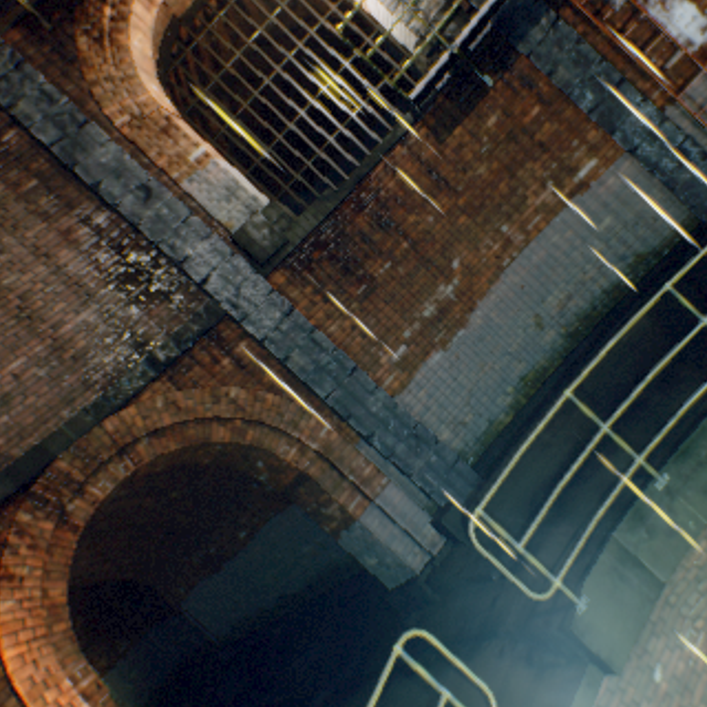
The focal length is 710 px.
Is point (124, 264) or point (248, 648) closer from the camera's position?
point (124, 264)

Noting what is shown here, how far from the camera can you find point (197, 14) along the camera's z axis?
1311 centimetres

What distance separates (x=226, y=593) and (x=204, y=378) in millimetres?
8329

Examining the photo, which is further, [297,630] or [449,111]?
[297,630]

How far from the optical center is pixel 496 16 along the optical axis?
917cm

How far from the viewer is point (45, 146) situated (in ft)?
32.8

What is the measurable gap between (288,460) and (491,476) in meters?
2.80

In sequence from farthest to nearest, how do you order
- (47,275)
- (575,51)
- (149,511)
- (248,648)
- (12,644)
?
(248,648) → (149,511) → (47,275) → (575,51) → (12,644)

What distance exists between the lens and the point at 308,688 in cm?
1237

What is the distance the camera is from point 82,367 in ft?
30.5

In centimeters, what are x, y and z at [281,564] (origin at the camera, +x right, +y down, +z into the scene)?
(-124, 387, 1377)

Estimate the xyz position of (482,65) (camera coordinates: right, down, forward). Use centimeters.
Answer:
(186, -412, 962)

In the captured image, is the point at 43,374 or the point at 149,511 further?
the point at 149,511

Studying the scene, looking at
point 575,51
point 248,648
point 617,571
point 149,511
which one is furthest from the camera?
point 248,648

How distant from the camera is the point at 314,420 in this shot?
31.9 feet

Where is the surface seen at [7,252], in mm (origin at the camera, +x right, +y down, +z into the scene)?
(-4327, -1331, 9515)

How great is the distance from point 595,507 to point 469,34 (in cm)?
612

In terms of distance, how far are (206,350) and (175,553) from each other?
26.3ft

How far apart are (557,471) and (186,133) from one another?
6.98 meters

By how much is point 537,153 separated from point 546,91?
86cm

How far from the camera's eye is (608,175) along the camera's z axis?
9545mm

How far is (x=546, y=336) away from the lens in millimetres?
10158

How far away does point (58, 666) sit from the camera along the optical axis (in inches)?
297
